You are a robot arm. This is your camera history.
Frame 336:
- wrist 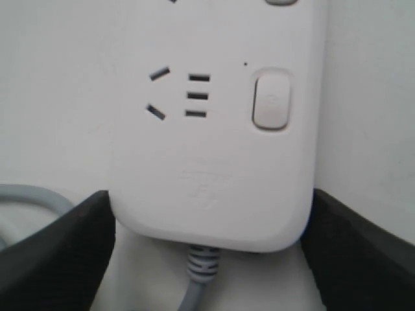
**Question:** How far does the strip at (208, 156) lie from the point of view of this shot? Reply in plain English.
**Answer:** From the lens, the strip at (208, 156) is about 103 millimeters away.

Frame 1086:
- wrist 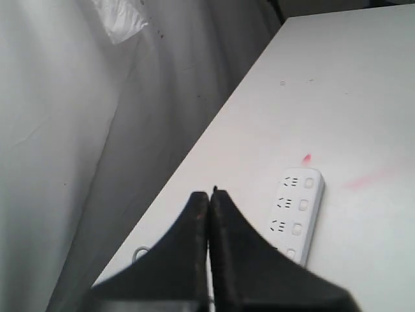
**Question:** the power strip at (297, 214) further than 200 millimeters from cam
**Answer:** Yep.

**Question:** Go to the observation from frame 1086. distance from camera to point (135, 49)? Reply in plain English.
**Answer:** Seen from the camera, point (135, 49) lies at a depth of 1025 millimeters.

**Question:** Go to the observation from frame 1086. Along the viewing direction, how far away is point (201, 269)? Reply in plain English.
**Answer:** In camera coordinates, point (201, 269) has a depth of 67 millimeters.

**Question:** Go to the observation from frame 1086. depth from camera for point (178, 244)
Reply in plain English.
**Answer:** The z-distance from the camera to point (178, 244) is 78 millimeters.

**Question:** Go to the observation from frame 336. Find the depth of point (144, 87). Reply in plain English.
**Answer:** The camera sees point (144, 87) at a depth of 108 millimeters.

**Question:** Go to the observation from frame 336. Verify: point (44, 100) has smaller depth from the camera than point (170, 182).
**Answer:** Nope.

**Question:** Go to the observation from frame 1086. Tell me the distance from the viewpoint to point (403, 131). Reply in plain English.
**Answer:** Point (403, 131) lies at roughly 560 millimeters from the camera.

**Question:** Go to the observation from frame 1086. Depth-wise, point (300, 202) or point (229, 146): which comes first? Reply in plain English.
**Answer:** Of the two, point (300, 202) and point (229, 146), the one nearest the camera is point (300, 202).

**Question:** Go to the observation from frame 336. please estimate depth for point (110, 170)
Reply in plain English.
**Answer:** In camera coordinates, point (110, 170) has a depth of 109 millimeters.

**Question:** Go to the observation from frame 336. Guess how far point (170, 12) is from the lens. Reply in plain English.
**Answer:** Point (170, 12) lies at roughly 109 millimeters from the camera.

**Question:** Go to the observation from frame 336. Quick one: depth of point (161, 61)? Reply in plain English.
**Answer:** The distance from the camera to point (161, 61) is 107 millimeters.

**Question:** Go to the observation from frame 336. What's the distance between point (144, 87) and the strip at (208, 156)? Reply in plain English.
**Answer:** The Euclidean distance from point (144, 87) to the strip at (208, 156) measures 32 millimeters.

